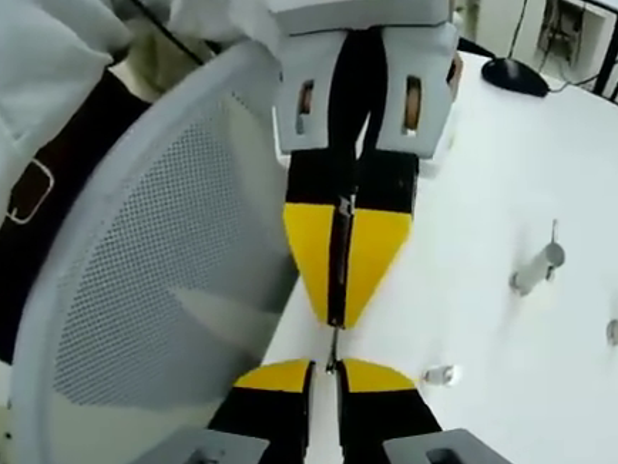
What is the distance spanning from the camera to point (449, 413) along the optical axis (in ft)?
0.60

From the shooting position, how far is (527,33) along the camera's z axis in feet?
3.64

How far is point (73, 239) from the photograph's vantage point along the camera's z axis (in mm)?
161

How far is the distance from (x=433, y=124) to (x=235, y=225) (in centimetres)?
20.5

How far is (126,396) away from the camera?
181mm

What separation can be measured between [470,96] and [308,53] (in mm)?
320

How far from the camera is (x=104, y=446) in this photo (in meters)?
0.15

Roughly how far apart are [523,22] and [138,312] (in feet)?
6.72

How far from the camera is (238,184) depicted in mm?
259

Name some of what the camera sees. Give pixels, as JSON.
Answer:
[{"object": "wired pin", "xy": [556, 231]}]

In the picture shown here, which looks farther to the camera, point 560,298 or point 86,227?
point 560,298

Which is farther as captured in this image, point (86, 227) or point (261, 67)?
point (261, 67)

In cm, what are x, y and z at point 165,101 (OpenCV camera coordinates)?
(-10.9, -9.8, 19.5)

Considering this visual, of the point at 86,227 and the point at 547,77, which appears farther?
the point at 547,77

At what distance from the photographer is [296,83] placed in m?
0.12

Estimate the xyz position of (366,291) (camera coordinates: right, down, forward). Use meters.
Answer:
(0.020, 0.021, 0.105)

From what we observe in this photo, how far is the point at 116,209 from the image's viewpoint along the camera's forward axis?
185 mm

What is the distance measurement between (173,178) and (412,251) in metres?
0.21
